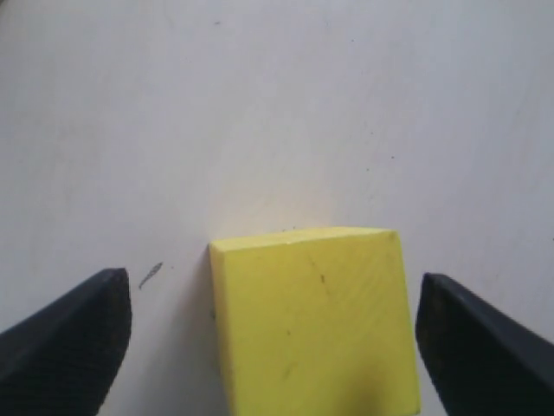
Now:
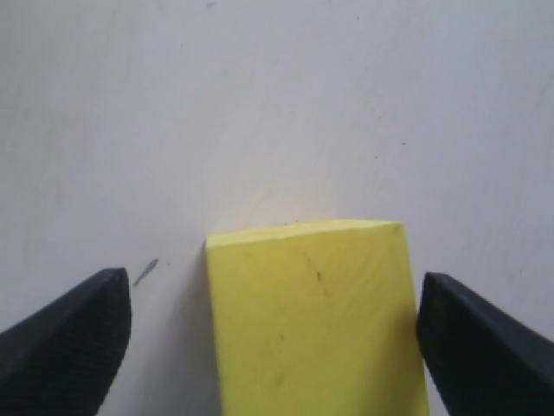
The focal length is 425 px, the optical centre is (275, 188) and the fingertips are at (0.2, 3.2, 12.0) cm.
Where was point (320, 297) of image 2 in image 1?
[324, 298]
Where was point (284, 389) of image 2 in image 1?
[291, 381]
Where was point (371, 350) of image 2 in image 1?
[370, 348]
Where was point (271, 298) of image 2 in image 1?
[279, 298]
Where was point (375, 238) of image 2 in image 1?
[372, 245]
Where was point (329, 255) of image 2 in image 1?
[332, 259]
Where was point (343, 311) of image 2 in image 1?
[344, 311]
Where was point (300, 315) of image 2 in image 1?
[305, 314]
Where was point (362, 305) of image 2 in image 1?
[361, 306]
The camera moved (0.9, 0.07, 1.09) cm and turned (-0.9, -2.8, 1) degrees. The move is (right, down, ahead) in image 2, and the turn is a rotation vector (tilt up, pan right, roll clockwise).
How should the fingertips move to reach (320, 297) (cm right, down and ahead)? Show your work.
In image 1: (324, 298)
Lens distortion: small
With the camera's turn undone = (324, 298) rotated by (0.9, 2.8, -1) degrees = (347, 291)
Parallax in x = 347 − 320 = 27 px
Pixels from centre = 347 − 275 = 72 px
Depth = (focal length × move right − pixels from centre × move ahead) ÷ parallax = (425 × 0.9 − 72 × 1.09) ÷ 27 = (382.5 − 78.48) ÷ 27 = 304.02 ÷ 27 = 11.3 cm
Right of the camera = (x − centre x) × depth ÷ focal length = (320 − 275) × 11.3 ÷ 425 = 1.2 cm
Down from the camera = (y − centre y) × depth ÷ focal length = (297 − 188) × 11.3 ÷ 425 = 2.9 cm
From the fingertips = (right, down, depth) − fingertips = (1.2, 2.9, 11.3) − (0.2, 3.2, 12.0) = (1.0, -0.3, -0.7) cm
Is that point where the fingertips would close? yes
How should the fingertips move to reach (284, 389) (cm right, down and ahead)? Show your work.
In image 1: (291, 381)
Lens distortion: small
With the camera's turn undone = (291, 381) rotated by (0.9, 2.8, -1) degrees = (315, 373)
Parallax in x = 315 − 284 = 31 px
Pixels from centre = 315 − 275 = 40 px
Depth = (focal length × move right − pixels from centre × move ahead) ÷ parallax = (425 × 0.9 − 40 × 1.09) ÷ 31 = (382.5 − 43.6) ÷ 31 = 338.9 ÷ 31 = 10.9 cm
Right of the camera = (x − centre x) × depth ÷ focal length = (284 − 275) × 10.9 ÷ 425 = 0.2 cm
Down from the camera = (y − centre y) × depth ÷ focal length = (389 − 188) × 10.9 ÷ 425 = 5.2 cm
From the fingertips = (right, down, depth) − fingertips = (0.2, 5.2, 10.9) − (0.2, 3.2, 12.0) = (0.0, 2.0, -1.1) cm
Is that point where the fingertips would close? maybe
